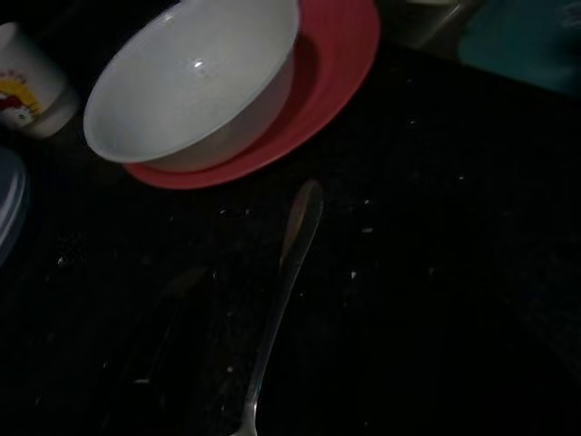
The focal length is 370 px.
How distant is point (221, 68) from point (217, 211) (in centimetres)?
11.7

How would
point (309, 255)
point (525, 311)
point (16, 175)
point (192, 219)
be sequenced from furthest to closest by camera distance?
point (16, 175)
point (192, 219)
point (309, 255)
point (525, 311)

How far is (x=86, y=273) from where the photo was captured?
249 millimetres

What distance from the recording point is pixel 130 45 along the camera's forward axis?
0.265 metres

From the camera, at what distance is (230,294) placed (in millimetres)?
198

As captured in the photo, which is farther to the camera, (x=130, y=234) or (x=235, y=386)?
(x=130, y=234)

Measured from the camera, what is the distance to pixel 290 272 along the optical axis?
0.190 m

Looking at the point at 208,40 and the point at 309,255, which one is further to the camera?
the point at 208,40

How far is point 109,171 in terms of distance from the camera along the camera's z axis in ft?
0.972

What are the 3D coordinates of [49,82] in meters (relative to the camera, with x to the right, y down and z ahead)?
(-0.225, -0.125, 0.344)

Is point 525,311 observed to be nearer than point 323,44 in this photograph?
Yes

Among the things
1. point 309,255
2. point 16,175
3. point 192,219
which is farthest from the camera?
point 16,175

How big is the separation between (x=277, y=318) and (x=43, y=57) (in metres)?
0.336

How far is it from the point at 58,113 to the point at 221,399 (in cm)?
33.0

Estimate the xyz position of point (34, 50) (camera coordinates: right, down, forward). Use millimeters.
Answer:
(-230, -149, 332)

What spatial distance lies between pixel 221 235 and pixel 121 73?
0.465 feet

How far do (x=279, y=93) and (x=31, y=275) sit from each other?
0.224 metres

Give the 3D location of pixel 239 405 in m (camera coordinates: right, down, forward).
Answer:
(-0.023, 0.086, 0.167)

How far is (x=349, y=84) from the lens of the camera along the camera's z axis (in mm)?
217

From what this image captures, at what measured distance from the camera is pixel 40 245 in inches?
11.17

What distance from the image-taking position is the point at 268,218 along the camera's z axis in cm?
21.3

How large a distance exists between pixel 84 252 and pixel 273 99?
170 mm

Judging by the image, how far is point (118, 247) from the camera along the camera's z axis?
0.249 meters
